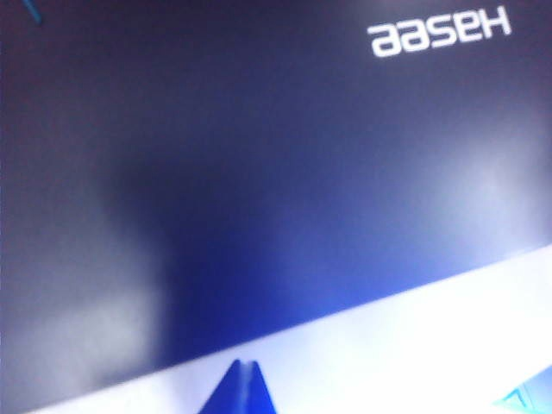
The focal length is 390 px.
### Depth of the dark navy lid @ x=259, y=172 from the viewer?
About 0.099 m.

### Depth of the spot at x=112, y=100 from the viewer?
About 0.095 m.

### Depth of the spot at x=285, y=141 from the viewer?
About 0.101 m.

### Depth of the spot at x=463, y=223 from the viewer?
About 0.108 m.

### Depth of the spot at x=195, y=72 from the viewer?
About 0.099 m.

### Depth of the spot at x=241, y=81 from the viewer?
About 0.101 m.

